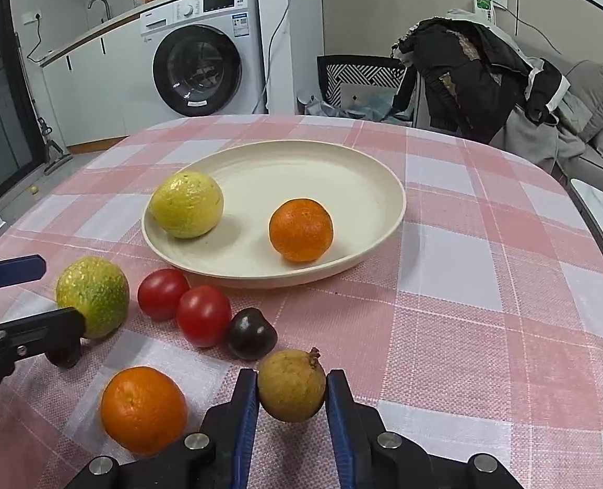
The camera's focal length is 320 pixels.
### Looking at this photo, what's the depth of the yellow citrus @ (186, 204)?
20.3 centimeters.

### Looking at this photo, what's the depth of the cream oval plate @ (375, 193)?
25.1 centimeters.

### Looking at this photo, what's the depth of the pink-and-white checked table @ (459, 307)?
17.2 centimeters.

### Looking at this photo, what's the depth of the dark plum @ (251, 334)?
14.2 centimeters.

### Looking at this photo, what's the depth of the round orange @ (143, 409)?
10.2 centimeters.

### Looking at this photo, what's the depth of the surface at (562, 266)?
20.1 centimeters.

